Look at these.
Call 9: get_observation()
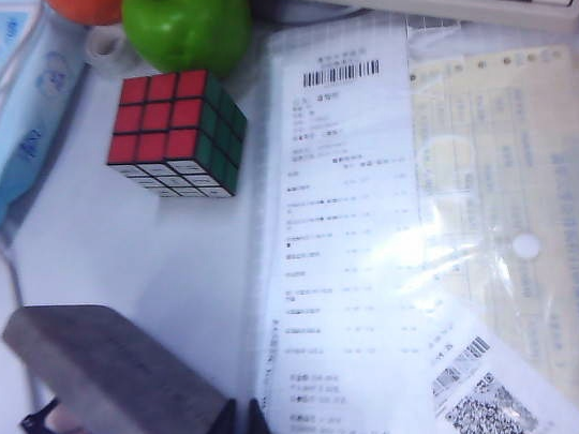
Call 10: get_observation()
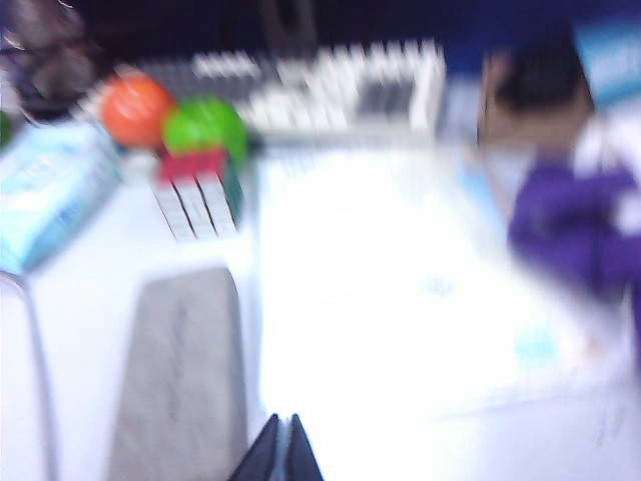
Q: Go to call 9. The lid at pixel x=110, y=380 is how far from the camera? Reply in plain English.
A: 0.214 metres.
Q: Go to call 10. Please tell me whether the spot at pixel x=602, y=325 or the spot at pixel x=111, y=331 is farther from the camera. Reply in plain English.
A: The farther one is the spot at pixel x=111, y=331.
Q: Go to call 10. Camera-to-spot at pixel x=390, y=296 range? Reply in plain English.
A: That's 0.303 metres.
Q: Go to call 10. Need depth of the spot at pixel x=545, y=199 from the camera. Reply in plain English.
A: It's about 0.295 metres away.
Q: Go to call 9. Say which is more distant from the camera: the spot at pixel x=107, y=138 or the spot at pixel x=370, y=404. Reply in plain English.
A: My answer is the spot at pixel x=107, y=138.
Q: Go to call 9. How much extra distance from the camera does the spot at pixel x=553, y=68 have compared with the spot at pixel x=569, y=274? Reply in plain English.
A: I'd say 0.035 metres.
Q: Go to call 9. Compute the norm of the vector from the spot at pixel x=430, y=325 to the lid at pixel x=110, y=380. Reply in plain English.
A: That's roughly 0.151 metres.
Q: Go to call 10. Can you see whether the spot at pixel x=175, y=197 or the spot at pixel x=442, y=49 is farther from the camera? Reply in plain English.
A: The spot at pixel x=442, y=49 is the more distant one.
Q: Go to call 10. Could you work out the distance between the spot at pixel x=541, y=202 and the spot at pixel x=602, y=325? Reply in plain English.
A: Best guess: 0.082 metres.
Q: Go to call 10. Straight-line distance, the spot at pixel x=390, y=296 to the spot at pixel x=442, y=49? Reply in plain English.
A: ~0.388 metres
